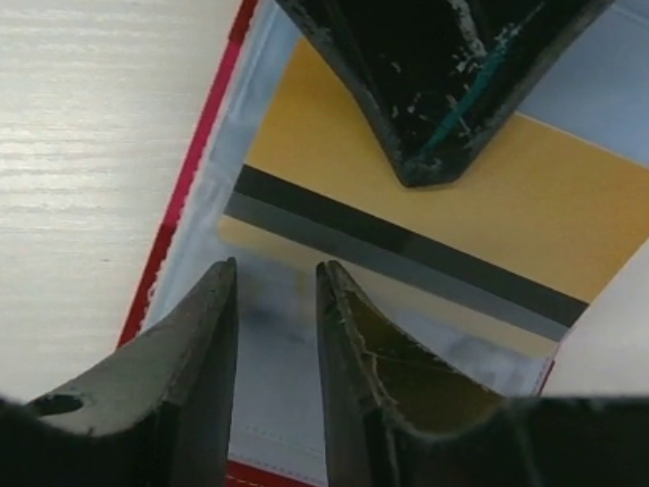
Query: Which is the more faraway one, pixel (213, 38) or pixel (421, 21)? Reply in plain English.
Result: Looks like pixel (213, 38).
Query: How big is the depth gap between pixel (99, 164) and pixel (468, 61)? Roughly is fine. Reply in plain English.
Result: Roughly 4 centimetres farther from the camera.
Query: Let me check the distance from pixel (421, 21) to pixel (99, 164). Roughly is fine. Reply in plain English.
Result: About 8 centimetres.
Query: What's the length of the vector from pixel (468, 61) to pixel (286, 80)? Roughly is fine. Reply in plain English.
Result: I'd say 4 centimetres.
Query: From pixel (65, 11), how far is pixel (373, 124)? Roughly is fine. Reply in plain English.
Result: Roughly 7 centimetres in a straight line.
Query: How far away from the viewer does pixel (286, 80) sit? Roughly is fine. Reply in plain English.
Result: Estimated at 13 centimetres.
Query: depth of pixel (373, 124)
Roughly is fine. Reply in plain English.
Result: It's about 13 centimetres away.
